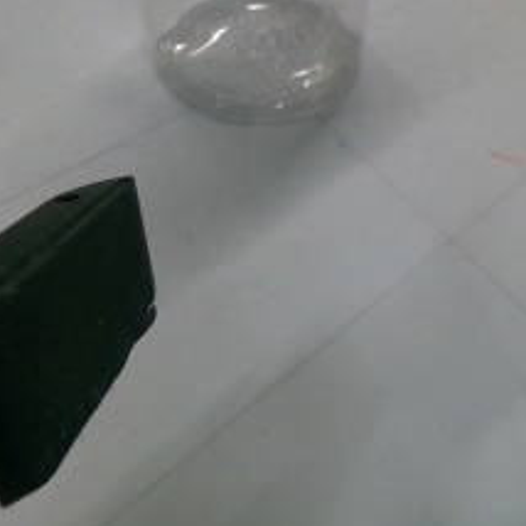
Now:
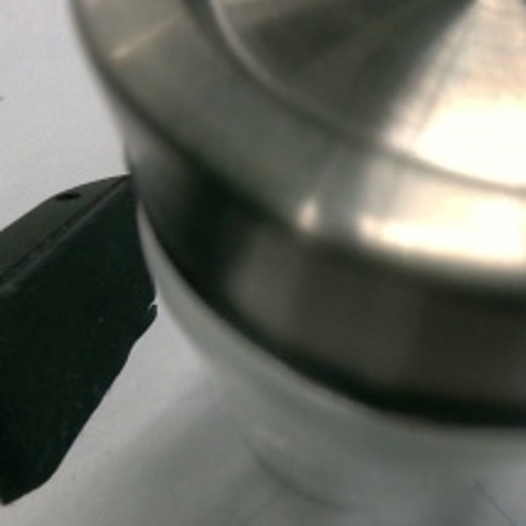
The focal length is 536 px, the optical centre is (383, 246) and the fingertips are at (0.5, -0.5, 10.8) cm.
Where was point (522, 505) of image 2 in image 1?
[350, 130]
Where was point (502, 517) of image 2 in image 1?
[334, 135]
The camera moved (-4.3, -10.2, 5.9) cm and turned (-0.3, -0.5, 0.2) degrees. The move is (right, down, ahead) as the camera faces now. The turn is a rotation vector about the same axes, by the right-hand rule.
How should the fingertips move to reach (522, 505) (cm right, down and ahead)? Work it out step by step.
Match in image 1: (350, 130)
Lens distortion: small
Corrected for the turn = (350, 130) rotated by (0.3, 0.5, -0.2) degrees = (354, 127)
Parallax in y = 127 - 505 = -378 px
Pixels from centre = 127 - 246 = -119 px
Depth = (focal length × move down - pixels from centre × move ahead) / parallax = (536 × (-10.2) - (-119) × 5.9) / (-378) = (-5467.2 - (-702.1)) / (-378) = -4765.1 / (-378) = 12.6 cm
Right of the camera = (x - centre x) × depth / focal length = (522 - 383) × 12.6 / 536 = 3.3 cm
Down from the camera = (y - centre y) × depth / focal length = (505 - 246) × 12.6 / 536 = 6.1 cm
From the fingertips = (right, down, depth) - fingertips = (3.3, 6.1, 12.6) - (0.5, -0.5, 10.8) = (2.8, 6.6, 1.8) cm
If I closed now, would that point be between the fingertips? no
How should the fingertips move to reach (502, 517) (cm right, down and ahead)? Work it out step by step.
Match in image 1: (334, 135)
Lens distortion: small
Corrected for the turn = (334, 135) rotated by (0.3, 0.5, -0.2) degrees = (338, 132)
Parallax in y = 132 - 517 = -385 px
Pixels from centre = 132 - 246 = -114 px
Depth = (focal length × move down - pixels from centre × move ahead) / parallax = (536 × (-10.2) - (-114) × 5.9) / (-385) = (-5467.2 - (-672.6)) / (-385) = -4794.6 / (-385) = 12.5 cm
Right of the camera = (x - centre x) × depth / focal length = (502 - 383) × 12.5 / 536 = 2.8 cm
Down from the camera = (y - centre y) × depth / focal length = (517 - 246) × 12.5 / 536 = 6.3 cm
From the fingertips = (right, down, depth) - fingertips = (2.8, 6.3, 12.5) - (0.5, -0.5, 10.8) = (2.3, 6.8, 1.7) cm
If I closed now, would that point be between the fingertips? no
